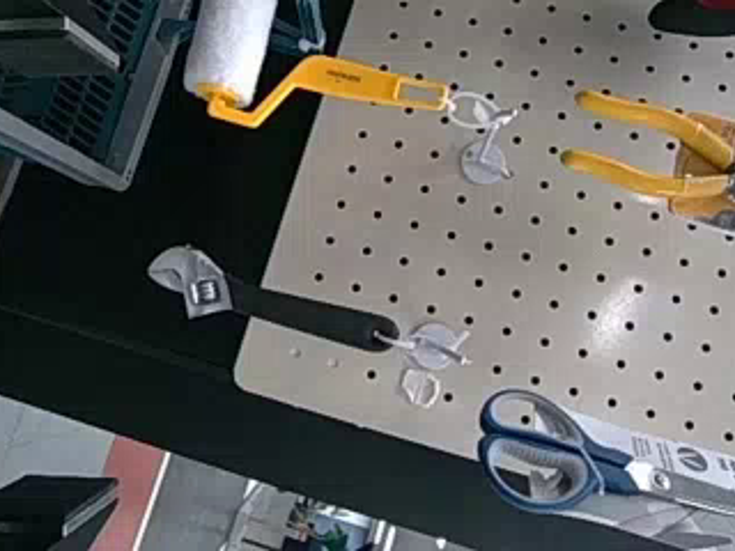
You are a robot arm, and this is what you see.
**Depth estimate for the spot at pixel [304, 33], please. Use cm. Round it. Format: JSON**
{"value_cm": 34}

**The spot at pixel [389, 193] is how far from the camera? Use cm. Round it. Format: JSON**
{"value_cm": 38}

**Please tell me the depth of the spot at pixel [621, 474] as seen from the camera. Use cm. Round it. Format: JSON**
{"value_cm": 27}

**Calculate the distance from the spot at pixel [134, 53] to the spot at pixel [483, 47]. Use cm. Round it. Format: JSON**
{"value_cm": 27}

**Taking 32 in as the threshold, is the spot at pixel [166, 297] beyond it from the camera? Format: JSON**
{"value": false}

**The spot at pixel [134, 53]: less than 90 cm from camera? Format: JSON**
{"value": true}

